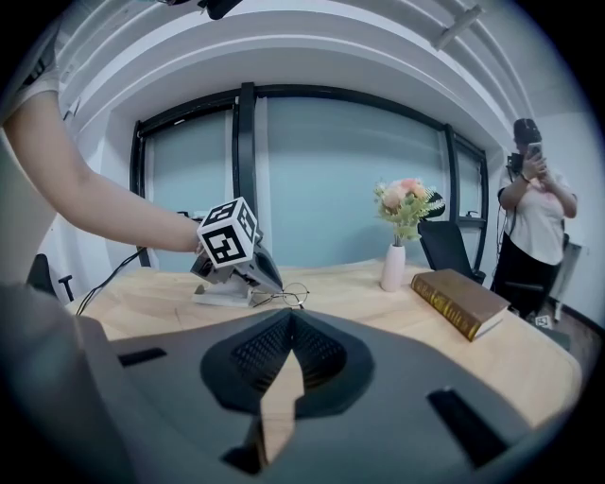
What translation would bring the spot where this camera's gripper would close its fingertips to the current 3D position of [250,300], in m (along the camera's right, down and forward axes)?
(-0.114, 0.091, 0.216)

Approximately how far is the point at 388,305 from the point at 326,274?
0.735 feet

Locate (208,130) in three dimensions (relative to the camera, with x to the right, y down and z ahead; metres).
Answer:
(-0.584, -0.704, 0.683)

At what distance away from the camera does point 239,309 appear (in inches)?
11.77

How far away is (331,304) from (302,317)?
24.7 centimetres

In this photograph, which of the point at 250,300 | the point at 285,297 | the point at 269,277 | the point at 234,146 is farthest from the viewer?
the point at 234,146

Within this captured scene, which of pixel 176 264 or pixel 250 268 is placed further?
pixel 176 264

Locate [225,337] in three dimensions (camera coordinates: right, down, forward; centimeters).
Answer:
(-3.9, 5.1, 6.2)

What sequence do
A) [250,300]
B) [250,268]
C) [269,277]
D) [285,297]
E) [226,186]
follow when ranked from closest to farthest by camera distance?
[250,268], [269,277], [250,300], [285,297], [226,186]

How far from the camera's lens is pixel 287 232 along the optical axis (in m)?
0.867

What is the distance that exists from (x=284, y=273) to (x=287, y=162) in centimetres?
65.0

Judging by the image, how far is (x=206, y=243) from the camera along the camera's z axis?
0.182 m

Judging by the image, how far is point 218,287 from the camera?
1.165ft

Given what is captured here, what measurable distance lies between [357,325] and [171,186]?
119.5cm

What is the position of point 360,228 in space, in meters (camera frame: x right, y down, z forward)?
(0.402, -0.085, 0.901)

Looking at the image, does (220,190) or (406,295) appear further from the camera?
(220,190)

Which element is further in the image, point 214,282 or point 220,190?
point 220,190

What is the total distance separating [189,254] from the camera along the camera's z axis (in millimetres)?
828

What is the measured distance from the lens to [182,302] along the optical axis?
30.0 centimetres

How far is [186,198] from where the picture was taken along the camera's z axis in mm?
769

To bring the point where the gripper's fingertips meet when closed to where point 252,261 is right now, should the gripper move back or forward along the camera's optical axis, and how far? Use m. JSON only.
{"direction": "forward", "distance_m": 0.138}

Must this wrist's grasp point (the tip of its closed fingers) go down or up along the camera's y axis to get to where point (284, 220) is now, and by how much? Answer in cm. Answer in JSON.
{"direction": "up", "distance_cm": 17.6}

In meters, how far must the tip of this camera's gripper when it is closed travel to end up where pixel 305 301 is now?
0.247

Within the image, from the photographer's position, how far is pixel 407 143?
0.798m

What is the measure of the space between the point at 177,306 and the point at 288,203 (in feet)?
2.367

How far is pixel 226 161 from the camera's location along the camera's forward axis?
0.748 m

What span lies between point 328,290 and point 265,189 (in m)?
0.677
